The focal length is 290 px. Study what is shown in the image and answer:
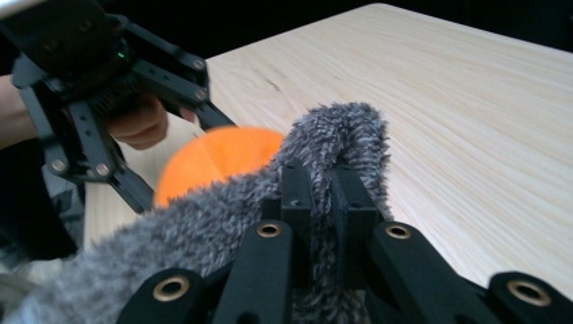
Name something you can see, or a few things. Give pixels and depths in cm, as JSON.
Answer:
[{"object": "grey cloth", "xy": [331, 147], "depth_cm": 11.3}, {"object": "orange ball", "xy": [216, 158], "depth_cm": 13.1}]

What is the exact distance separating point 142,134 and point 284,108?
194 mm

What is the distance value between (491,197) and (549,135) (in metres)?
0.108

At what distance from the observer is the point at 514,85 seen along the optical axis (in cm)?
34.5

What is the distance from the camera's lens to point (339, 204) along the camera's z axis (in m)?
0.080

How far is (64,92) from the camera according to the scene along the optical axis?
0.534 ft

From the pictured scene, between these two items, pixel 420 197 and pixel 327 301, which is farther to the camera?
pixel 420 197

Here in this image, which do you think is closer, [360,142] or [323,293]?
[323,293]

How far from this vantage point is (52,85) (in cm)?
16.2

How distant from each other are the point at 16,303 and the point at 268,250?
1.283ft

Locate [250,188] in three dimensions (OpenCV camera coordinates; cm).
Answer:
(-1.2, 0.9, 10.0)

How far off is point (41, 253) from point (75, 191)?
44.63 inches

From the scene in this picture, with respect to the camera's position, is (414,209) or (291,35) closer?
(414,209)

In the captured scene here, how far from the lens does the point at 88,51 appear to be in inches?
6.57

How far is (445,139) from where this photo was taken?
0.296 metres

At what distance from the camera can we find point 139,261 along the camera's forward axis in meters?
0.083

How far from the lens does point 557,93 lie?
12.68 inches

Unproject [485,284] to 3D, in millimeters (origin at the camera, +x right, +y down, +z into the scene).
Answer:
(131, 81, 192)
